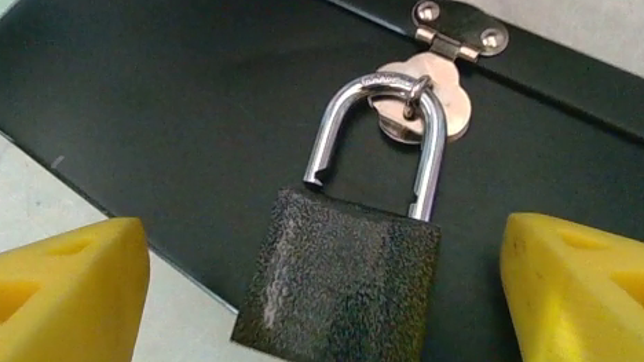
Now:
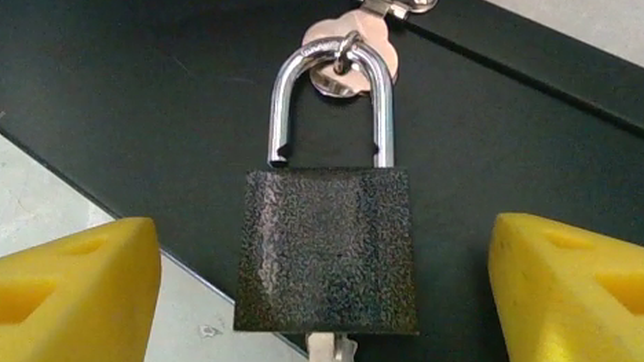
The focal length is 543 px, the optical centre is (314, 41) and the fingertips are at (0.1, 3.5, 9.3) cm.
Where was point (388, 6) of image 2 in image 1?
[458, 49]
